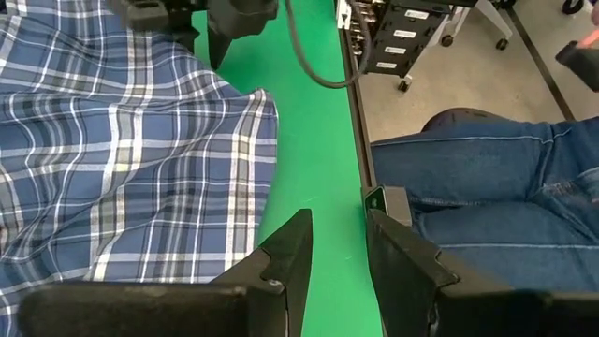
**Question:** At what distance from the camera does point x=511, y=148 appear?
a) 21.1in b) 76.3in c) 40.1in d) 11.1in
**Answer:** a

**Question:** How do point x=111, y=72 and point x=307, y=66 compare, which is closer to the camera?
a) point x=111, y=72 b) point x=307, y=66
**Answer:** a

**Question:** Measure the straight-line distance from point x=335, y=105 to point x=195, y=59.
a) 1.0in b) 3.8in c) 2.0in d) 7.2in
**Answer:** d

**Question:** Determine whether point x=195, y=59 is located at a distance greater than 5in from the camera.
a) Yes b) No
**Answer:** a

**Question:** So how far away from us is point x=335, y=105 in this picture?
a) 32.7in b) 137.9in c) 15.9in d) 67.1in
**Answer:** c

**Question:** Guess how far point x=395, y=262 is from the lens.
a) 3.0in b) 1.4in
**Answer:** a

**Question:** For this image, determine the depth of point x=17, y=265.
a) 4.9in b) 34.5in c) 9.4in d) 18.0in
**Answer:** c

